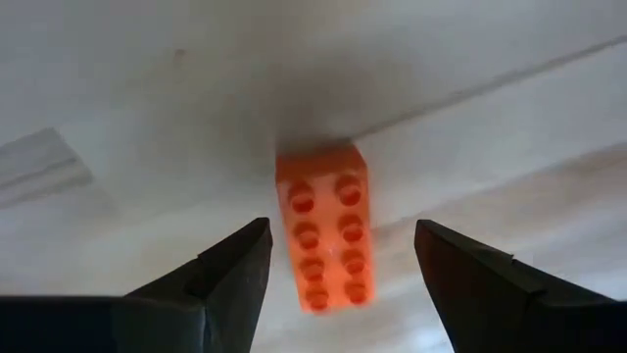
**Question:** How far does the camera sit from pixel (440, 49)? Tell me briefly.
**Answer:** Somewhere near 11.2 centimetres.

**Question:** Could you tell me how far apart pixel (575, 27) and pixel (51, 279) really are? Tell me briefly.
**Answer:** Somewhere around 23.4 centimetres.

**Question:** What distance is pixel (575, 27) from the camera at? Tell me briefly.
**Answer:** Approximately 11.4 centimetres.

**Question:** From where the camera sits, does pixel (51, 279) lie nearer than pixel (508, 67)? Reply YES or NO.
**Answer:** NO

